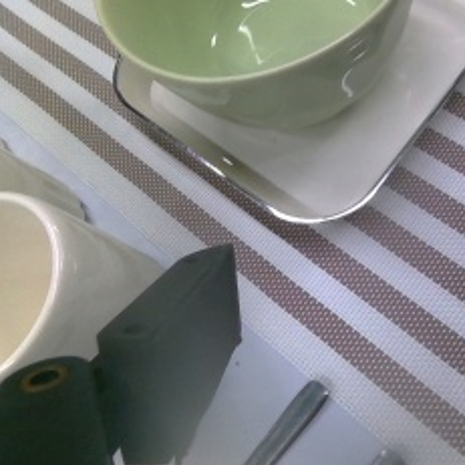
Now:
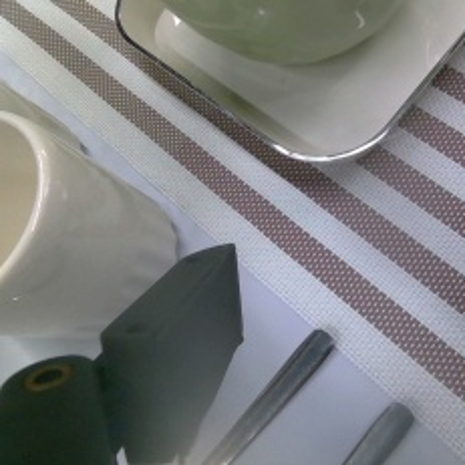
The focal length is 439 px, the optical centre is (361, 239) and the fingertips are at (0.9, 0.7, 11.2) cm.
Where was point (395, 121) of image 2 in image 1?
[383, 180]
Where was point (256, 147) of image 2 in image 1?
[251, 208]
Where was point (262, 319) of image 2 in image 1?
[261, 370]
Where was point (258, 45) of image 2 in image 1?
[248, 115]
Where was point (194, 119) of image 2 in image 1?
[190, 178]
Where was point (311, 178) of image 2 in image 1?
[305, 236]
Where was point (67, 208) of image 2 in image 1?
[79, 282]
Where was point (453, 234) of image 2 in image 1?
[437, 287]
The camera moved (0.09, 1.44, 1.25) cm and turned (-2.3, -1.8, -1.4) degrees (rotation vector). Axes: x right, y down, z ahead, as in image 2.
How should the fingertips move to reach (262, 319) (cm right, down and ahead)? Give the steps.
In image 1: (261, 370)
Lens distortion: small
With the camera's turn undone = (261, 370) rotated by (2.3, 1.8, 1.4) degrees = (274, 348)
Parallax in y = 348 − 319 = 29 px
Pixels from centre = 348 − 239 = 109 px
Depth = (focal length × move down − pixels from centre × move ahead) / parallax = (439 × 1.44 − 109 × 1.25) / 29 = (632.16 − 136.25) / 29 = 495.91 / 29 = 17.1 cm
Right of the camera = (x − centre x) × depth / focal length = (262 − 361) × 17.1 / 439 = -3.9 cm
Down from the camera = (y − centre y) × depth / focal length = (319 − 239) × 17.1 / 439 = 3.1 cm
Offset = (right, down, depth) − fingertips = (-3.9, 3.1, 17.1) − (0.9, 0.7, 11.2) = (-4.8, 2.4, 5.9) cm
Would closing now pinch that exact spot? no
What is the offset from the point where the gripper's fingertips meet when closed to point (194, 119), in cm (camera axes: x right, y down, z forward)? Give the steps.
In image 1: (190, 178)
Lens distortion: small
With the camera's turn undone = (190, 178) rotated by (2.3, 1.8, 1.4) degrees = (206, 157)
Parallax in y = 157 − 119 = 38 px
Pixels from centre = 157 − 239 = -82 px
Depth = (focal length × move down − pixels from centre × move ahead) / parallax = (439 × 1.44 − (-82) × 1.25) / 38 = (632.16 − (-102.5)) / 38 = 734.66 / 38 = 19.3 cm
Right of the camera = (x − centre x) × depth / focal length = (194 − 361) × 19.3 / 439 = -7.3 cm
Down from the camera = (y − centre y) × depth / focal length = (119 − 239) × 19.3 / 439 = -5.3 cm
Offset = (right, down, depth) − fingertips = (-7.3, -5.3, 19.3) − (0.9, 0.7, 11.2) = (-8.2, -6.0, 8.1) cm
Would closing now pinch that exact spot? no
